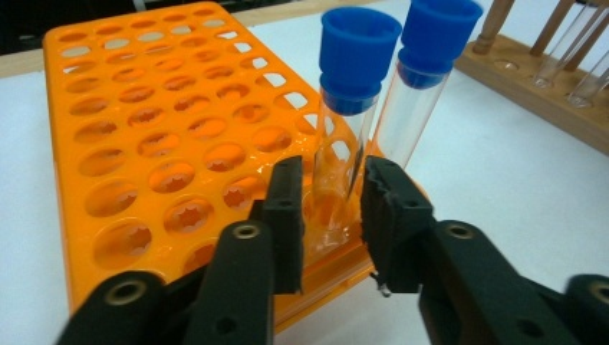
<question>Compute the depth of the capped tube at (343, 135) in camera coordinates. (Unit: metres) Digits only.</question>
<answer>0.07</answer>
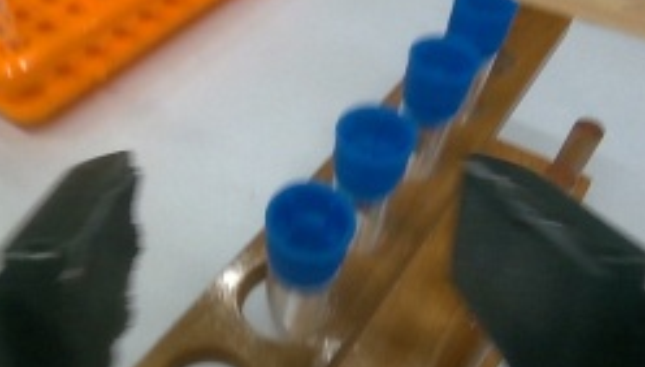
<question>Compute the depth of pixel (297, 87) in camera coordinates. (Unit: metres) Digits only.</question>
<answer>0.33</answer>
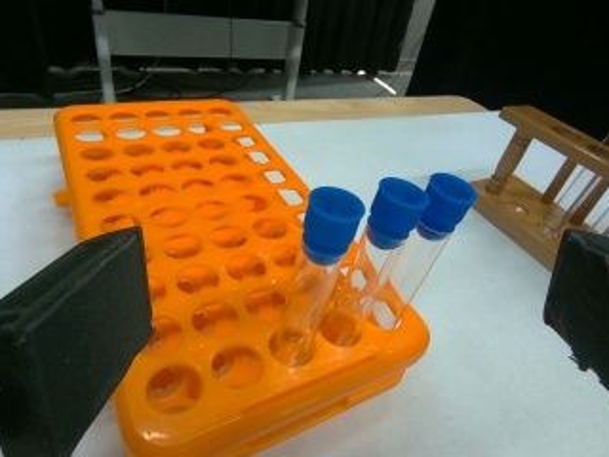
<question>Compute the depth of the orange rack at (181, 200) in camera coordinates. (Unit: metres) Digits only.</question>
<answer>0.22</answer>
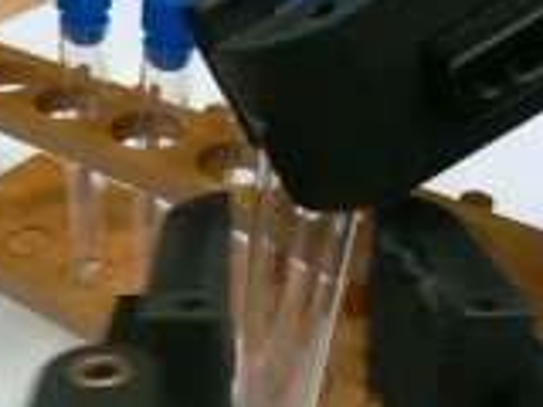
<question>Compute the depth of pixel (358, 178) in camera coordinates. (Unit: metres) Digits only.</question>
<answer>0.08</answer>
